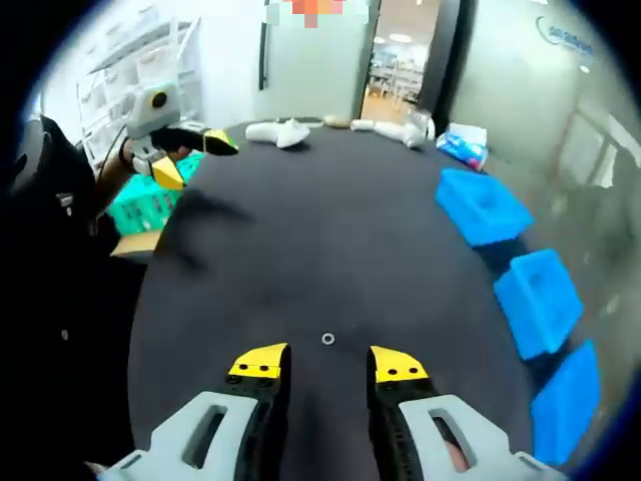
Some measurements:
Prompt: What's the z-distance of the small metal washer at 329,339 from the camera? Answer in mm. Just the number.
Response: 163

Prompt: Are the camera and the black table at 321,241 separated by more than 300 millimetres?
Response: no

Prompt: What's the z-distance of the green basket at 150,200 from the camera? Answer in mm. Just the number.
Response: 973

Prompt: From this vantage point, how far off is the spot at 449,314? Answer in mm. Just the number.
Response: 184

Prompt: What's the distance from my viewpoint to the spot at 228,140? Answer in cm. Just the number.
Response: 22.1

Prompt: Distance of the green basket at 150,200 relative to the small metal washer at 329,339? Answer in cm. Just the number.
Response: 145.6

